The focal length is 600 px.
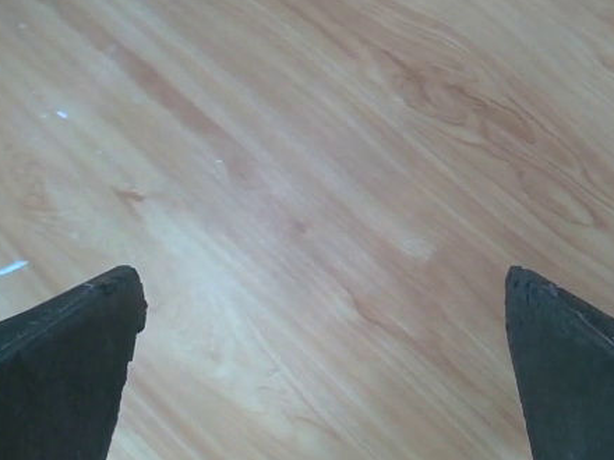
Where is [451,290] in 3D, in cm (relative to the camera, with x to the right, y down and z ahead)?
(7.7, 3.2, 31.4)

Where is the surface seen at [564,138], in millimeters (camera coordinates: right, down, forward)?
(133, -47, 300)

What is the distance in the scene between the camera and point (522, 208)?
305 millimetres

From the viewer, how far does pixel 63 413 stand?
0.11 m

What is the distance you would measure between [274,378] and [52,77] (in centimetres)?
24.1

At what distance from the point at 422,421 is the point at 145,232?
195mm

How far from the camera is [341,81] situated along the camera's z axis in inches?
13.26

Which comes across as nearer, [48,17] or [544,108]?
[544,108]

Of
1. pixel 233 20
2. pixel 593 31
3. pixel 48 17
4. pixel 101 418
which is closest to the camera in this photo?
pixel 101 418

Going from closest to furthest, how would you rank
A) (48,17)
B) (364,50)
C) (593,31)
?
1. (593,31)
2. (364,50)
3. (48,17)

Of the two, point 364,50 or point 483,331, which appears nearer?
point 483,331

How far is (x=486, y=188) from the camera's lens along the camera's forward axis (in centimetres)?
31.1

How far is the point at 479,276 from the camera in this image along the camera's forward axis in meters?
0.31

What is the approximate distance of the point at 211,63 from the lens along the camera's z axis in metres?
0.36

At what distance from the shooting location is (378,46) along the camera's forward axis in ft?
1.09

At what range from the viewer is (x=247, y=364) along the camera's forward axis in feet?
1.14

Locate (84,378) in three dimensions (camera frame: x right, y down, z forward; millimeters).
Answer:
(-43, 29, 120)

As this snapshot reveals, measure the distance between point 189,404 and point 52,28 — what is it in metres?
0.26

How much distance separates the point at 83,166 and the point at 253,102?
11.9cm

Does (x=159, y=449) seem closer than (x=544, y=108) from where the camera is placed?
No

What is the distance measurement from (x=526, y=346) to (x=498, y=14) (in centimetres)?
23.9

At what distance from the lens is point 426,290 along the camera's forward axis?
1.043ft

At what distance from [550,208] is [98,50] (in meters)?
0.29
